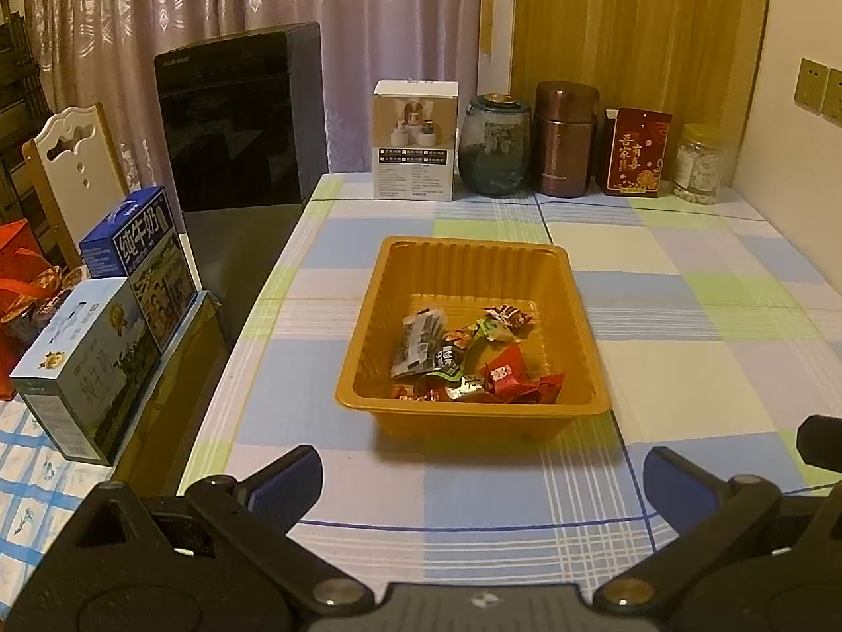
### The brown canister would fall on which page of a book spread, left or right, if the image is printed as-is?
right

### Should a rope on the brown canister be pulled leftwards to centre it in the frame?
yes

